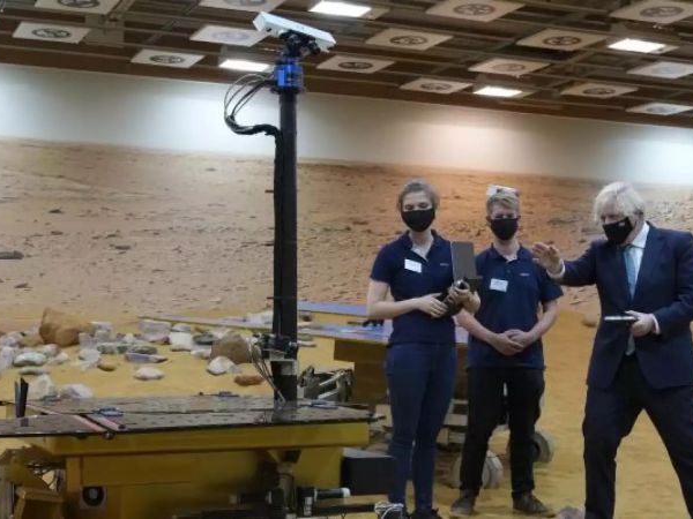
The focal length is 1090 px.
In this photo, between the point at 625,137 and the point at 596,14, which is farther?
the point at 625,137

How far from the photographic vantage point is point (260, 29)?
3666 millimetres

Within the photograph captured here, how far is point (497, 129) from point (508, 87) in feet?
2.73

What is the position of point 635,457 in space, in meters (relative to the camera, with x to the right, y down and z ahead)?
(1.86, 1.27, 6.96)

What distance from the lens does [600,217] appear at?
12.8 ft

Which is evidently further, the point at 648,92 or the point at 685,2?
the point at 648,92

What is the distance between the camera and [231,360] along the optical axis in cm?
932

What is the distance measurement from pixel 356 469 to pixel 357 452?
0.12 metres

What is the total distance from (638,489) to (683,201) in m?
7.31

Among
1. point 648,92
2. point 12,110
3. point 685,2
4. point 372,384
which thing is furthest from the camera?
point 648,92

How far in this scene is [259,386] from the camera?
8.81 m

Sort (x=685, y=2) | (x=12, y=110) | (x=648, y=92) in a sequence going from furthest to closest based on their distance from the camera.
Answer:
(x=648, y=92) > (x=12, y=110) > (x=685, y=2)

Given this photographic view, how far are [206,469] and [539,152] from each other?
9.63m

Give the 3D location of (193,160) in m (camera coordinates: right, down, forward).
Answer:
(-1.48, -0.95, 10.58)

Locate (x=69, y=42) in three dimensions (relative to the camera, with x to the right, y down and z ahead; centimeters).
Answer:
(-238, -187, 946)

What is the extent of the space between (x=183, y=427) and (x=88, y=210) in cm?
791

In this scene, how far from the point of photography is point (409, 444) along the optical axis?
4268 millimetres

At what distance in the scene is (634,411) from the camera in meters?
3.84

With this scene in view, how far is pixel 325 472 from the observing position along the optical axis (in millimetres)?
3015

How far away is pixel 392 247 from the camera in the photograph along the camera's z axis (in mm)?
4411

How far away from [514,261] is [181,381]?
14.8 feet

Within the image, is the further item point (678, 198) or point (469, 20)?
point (678, 198)

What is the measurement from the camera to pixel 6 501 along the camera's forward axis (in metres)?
2.90
